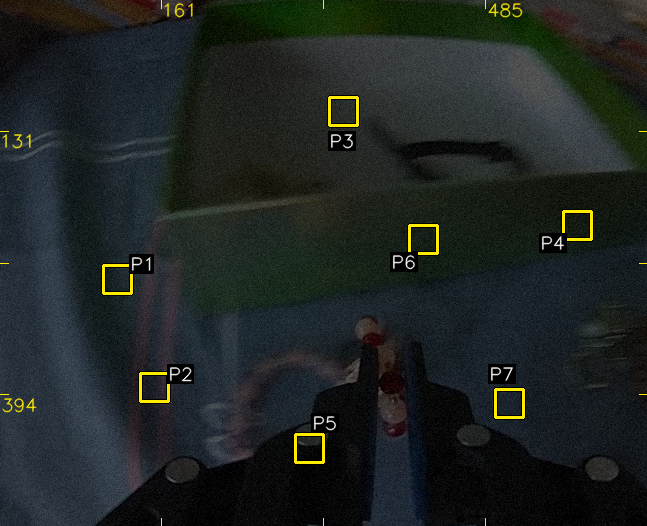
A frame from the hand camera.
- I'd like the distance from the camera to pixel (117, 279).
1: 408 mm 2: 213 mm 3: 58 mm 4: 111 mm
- 2
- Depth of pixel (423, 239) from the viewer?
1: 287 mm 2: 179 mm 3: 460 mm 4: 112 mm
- 2
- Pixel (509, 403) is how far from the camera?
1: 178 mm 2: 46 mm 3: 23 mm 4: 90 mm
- 1
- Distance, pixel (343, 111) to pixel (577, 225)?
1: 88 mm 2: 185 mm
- 2
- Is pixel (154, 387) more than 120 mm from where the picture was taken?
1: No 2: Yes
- 2
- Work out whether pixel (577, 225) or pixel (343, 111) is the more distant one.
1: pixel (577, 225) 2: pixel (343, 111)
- 2
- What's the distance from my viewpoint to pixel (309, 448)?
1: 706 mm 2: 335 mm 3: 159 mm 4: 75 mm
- 4
